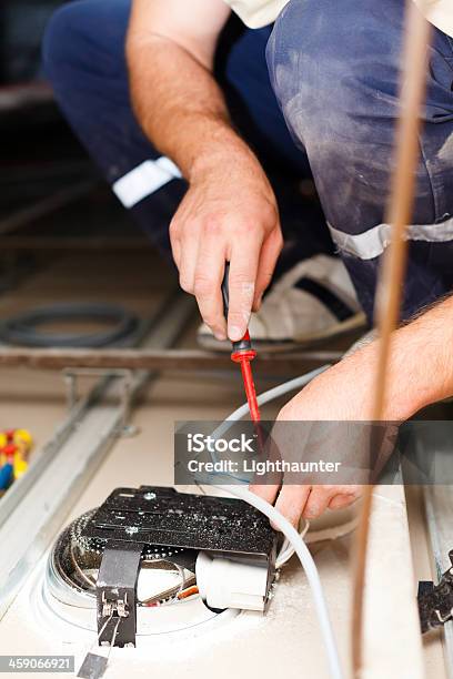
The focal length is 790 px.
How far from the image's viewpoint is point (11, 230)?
8.71 feet

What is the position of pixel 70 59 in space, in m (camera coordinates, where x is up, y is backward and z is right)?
(0.55, -1.55, -0.30)

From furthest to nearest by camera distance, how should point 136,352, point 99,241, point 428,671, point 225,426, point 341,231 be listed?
point 99,241
point 136,352
point 341,231
point 225,426
point 428,671

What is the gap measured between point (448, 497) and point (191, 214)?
1.60ft

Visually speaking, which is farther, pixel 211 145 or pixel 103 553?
pixel 211 145

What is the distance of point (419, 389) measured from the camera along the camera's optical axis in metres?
0.78

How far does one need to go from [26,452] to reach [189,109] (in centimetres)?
58

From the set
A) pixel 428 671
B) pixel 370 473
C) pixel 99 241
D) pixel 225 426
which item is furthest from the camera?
pixel 99 241

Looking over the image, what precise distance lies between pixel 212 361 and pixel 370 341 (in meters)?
0.46

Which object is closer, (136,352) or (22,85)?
(136,352)

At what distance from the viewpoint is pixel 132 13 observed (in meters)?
1.25

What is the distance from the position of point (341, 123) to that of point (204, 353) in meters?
0.54

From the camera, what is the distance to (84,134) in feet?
5.26

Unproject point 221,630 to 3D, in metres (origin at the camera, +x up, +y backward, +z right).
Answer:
(-0.30, -0.82, -0.01)

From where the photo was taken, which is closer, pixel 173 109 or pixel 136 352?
pixel 173 109

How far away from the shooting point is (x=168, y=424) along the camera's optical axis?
1.36m

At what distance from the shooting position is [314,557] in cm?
94

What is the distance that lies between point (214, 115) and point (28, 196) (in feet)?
9.78

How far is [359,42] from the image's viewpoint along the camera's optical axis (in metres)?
0.94

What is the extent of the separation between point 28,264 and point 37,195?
5.02 feet

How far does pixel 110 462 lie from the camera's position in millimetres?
1216

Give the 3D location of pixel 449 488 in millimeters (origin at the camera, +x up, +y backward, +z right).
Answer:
(-197, -1048, 294)

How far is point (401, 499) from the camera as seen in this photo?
2.74 feet
